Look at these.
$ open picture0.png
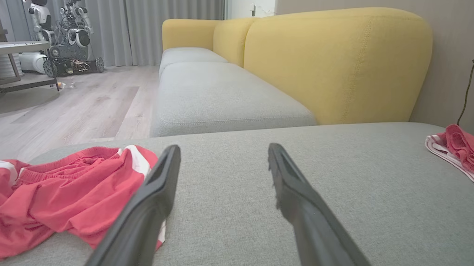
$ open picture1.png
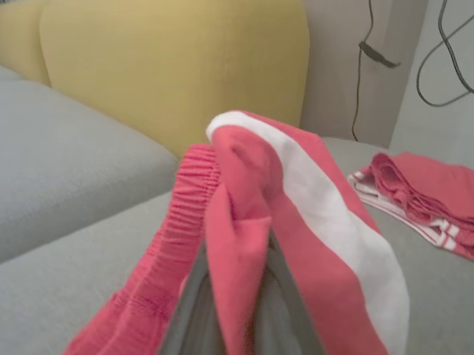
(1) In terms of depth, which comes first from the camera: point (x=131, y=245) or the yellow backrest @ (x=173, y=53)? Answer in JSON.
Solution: {"answer": "point (x=131, y=245)"}
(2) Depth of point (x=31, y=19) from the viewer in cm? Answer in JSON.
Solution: {"answer_cm": 123.1}
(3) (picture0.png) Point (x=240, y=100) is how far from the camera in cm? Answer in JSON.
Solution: {"answer_cm": 80.7}
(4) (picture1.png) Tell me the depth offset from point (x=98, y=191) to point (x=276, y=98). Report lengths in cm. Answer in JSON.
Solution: {"answer_cm": 16.1}
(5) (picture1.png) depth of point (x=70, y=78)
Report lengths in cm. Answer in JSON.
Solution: {"answer_cm": 106.4}
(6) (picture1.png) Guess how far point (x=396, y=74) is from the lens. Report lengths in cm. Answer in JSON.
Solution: {"answer_cm": 69.9}
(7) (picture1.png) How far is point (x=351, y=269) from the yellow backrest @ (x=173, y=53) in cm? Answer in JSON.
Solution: {"answer_cm": 59.9}
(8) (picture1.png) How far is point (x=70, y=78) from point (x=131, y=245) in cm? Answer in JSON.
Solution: {"answer_cm": 100.9}
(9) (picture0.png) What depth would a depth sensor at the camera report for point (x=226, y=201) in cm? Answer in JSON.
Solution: {"answer_cm": 31.0}
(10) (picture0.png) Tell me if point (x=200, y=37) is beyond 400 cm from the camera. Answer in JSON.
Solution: {"answer": false}
